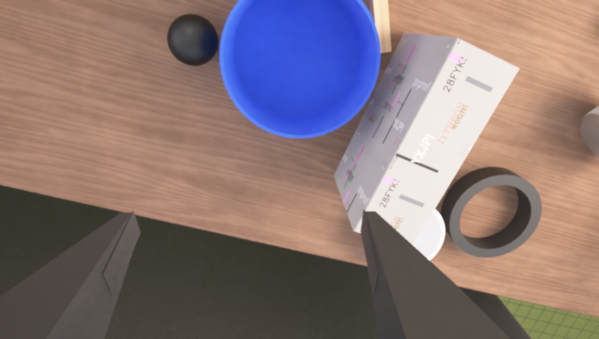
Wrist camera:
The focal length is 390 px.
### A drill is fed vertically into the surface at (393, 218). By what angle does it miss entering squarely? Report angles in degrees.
0

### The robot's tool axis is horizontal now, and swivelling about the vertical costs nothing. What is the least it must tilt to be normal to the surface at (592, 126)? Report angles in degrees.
0

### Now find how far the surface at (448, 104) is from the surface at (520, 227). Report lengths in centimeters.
23

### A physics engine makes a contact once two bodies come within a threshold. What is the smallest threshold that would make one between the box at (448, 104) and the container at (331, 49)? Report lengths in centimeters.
2

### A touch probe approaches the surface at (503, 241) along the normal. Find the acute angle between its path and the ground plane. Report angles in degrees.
1

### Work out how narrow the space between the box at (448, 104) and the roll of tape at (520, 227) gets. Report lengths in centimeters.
7

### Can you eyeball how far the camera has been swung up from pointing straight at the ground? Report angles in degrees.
21

